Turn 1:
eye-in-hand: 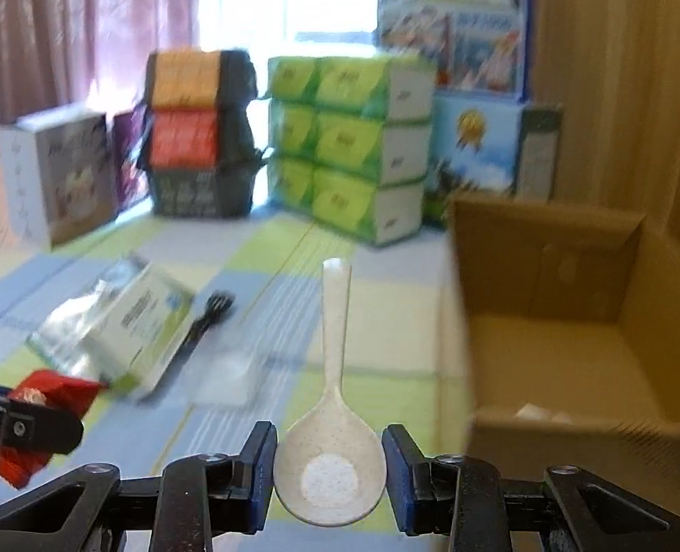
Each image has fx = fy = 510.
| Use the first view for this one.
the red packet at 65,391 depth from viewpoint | 190 mm |
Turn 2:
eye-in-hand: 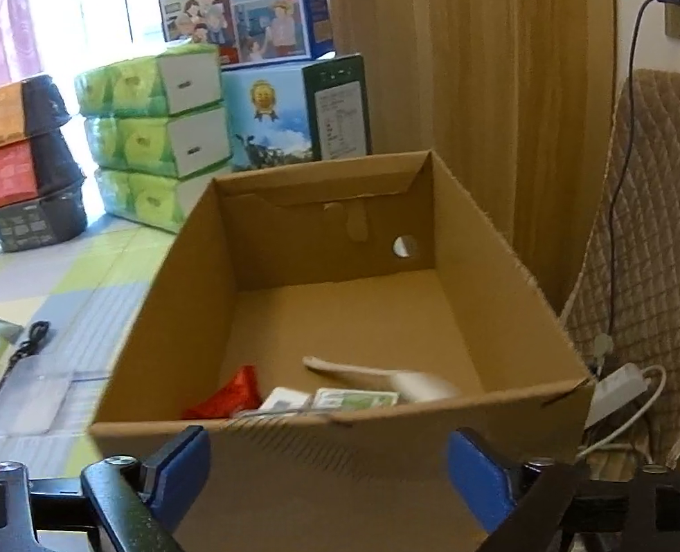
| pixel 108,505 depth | 72 mm |
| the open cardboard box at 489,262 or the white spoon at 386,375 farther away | the white spoon |
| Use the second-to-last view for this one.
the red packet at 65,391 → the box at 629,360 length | 490 mm |
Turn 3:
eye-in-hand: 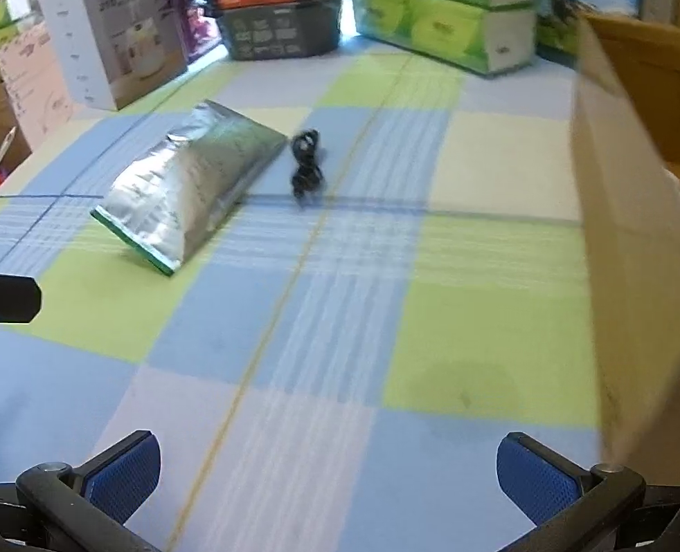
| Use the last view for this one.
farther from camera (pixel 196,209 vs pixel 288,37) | pixel 288,37 |
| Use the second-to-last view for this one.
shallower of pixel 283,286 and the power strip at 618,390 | pixel 283,286 |
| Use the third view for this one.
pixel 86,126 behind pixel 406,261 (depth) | 259 mm |
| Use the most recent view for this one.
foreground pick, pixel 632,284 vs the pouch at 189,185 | pixel 632,284 |
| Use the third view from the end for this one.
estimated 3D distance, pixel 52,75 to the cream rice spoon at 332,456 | 1967 mm |
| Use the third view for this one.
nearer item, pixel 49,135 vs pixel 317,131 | pixel 317,131 |
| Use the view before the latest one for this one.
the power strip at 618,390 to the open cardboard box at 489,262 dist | 474 mm |
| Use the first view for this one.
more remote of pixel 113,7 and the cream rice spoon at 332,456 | pixel 113,7 |
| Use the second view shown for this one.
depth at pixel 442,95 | 799 mm |
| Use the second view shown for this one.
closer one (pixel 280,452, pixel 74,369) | pixel 280,452 |
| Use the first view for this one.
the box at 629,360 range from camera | 461 mm |
